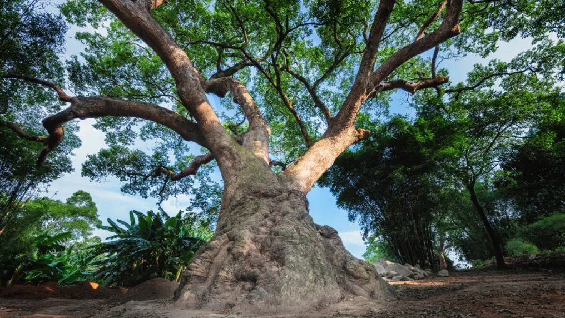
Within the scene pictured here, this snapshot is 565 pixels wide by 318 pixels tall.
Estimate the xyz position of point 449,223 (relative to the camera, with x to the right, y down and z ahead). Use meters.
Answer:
(7.90, 3.06, 10.95)

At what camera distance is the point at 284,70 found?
290 inches

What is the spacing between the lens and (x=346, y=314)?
141cm

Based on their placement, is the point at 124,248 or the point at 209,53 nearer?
the point at 124,248

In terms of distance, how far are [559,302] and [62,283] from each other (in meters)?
8.04

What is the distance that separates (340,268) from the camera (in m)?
2.47

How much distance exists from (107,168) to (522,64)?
482 inches

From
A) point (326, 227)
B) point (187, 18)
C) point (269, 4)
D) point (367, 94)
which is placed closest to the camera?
point (326, 227)

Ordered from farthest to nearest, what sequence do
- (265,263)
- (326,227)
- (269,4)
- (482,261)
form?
1. (482,261)
2. (269,4)
3. (326,227)
4. (265,263)

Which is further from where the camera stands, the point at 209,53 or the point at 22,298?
the point at 209,53

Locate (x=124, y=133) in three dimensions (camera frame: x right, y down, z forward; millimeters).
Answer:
(-5448, -882, 7739)

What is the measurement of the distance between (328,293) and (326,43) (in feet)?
22.2

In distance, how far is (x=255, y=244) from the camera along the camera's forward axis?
7.53 ft

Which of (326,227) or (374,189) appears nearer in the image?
(326,227)

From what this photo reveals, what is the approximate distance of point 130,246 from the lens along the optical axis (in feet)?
15.2

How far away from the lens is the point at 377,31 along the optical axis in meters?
3.70

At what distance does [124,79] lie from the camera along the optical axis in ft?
23.6

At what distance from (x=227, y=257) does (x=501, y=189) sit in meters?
9.25

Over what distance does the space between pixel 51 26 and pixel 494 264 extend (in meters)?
12.9

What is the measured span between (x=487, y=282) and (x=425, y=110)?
5.41 metres

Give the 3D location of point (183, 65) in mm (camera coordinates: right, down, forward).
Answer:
(-1686, -1581, 3849)

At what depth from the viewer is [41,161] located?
3813mm

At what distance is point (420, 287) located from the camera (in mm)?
3822
